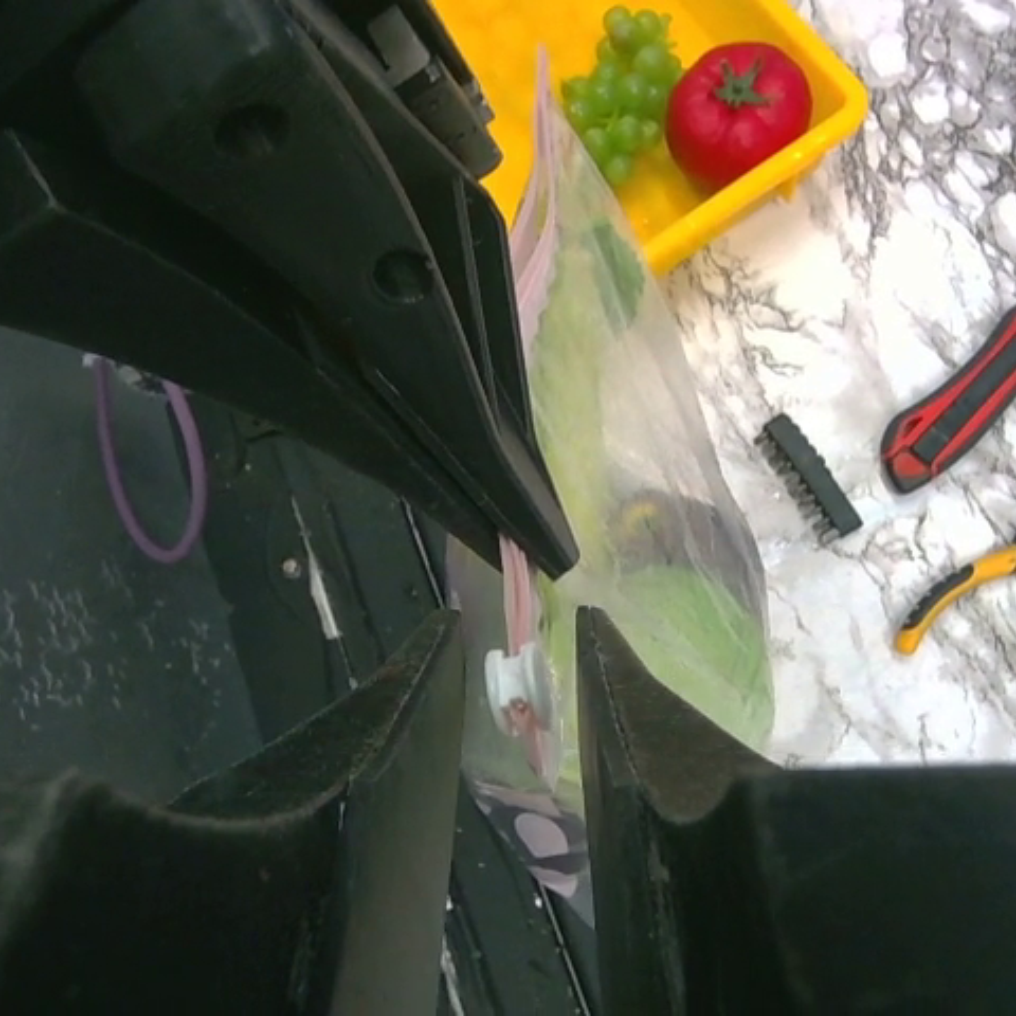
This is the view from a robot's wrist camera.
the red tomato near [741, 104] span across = 8.1 centimeters
